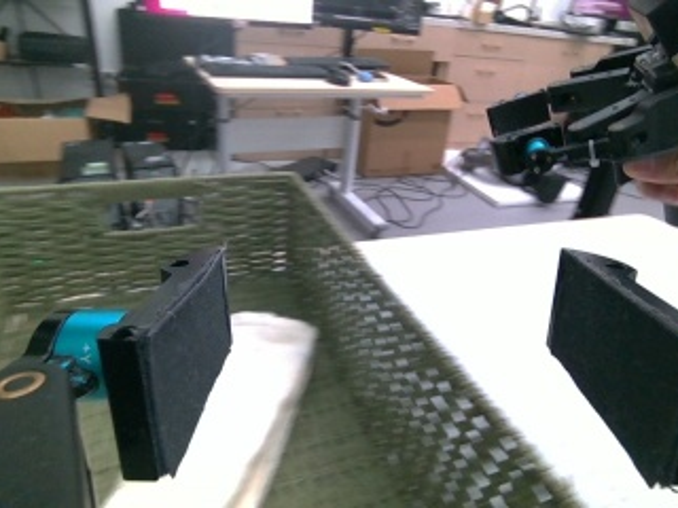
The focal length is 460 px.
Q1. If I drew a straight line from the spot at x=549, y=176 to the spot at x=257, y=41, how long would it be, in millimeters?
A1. About 1634 mm apart.

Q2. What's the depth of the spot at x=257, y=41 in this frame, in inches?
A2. Close to 85.3 in.

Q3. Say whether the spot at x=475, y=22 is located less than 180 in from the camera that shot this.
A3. Yep

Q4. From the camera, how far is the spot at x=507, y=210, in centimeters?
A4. The camera is 239.7 cm from the spot at x=507, y=210.

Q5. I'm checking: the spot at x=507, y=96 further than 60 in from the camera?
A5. Yep

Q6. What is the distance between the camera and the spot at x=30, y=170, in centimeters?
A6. Maybe 223.8 cm.

